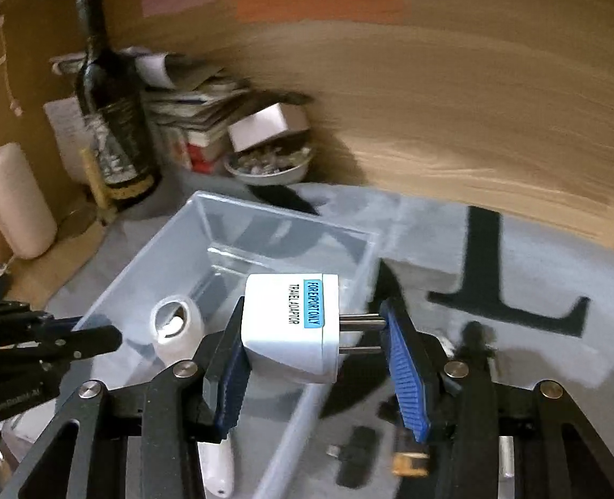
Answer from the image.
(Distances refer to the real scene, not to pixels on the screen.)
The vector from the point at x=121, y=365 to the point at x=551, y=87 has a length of 0.50 m.
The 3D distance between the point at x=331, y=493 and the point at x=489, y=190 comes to 0.37 m.
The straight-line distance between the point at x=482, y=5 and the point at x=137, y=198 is 0.44 m.
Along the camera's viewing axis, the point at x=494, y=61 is 0.26 m out.
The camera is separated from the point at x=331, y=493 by 0.17 m.
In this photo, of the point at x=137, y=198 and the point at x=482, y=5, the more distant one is the point at x=137, y=198.
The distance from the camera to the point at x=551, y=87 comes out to 0.25 m.
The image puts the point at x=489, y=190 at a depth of 0.36 m.
